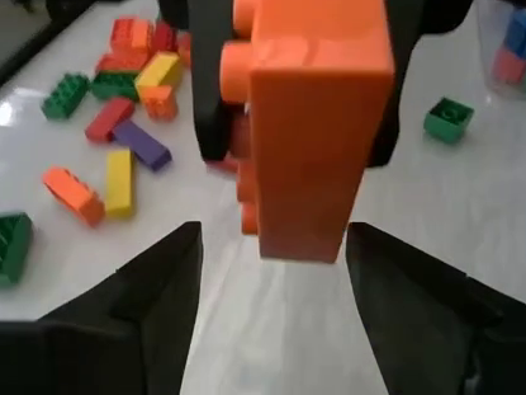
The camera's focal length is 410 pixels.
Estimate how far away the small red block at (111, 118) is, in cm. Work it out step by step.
Real size ~ 6.4 cm
Edge pixels: (92, 141), (127, 99)
Apparent size = sqrt((127 - 92)**2 + (141 - 99)**2) = 55 px
Depth = focal length * real size / apparent size = 410 * 6.4 / 55 = 47.7 cm
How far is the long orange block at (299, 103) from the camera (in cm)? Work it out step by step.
Real size ~ 2.0 cm
Edge pixels: (249, 103), (385, 103)
Apparent size = 385 - 249 = 136 px
Depth = focal length * real size / apparent size = 410 * 2.0 / 136 = 6.0 cm
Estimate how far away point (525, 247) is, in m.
0.32
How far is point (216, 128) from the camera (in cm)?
7.1
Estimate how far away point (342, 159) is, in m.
0.07
